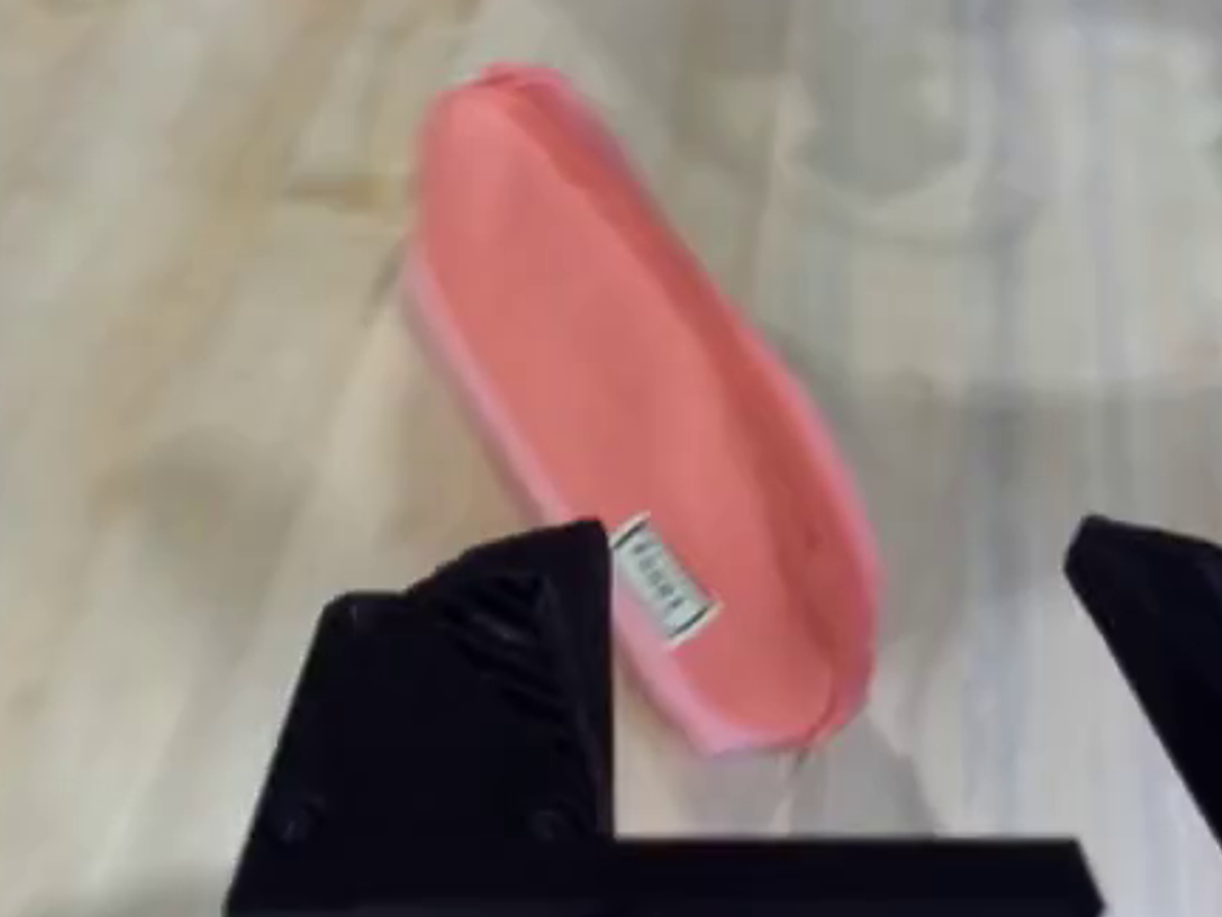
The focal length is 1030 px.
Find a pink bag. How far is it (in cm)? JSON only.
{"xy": [652, 423], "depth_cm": 29.6}
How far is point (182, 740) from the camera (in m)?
0.299
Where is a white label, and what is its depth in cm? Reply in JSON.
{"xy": [657, 578], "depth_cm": 30.0}
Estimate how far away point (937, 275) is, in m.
0.428
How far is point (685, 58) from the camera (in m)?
0.459
